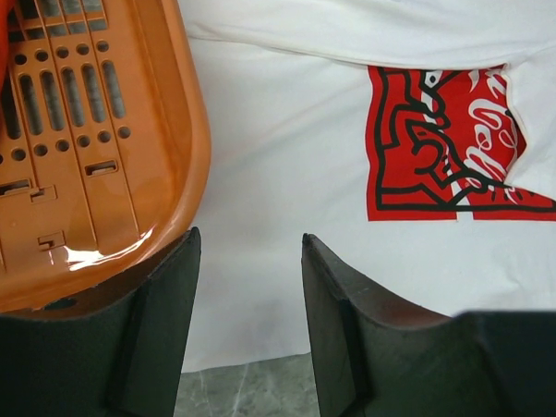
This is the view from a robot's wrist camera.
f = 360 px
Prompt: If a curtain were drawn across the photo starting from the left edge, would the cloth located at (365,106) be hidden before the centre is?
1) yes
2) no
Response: 2) no

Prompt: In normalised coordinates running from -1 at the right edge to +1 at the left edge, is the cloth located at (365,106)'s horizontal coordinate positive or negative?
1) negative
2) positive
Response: 1) negative

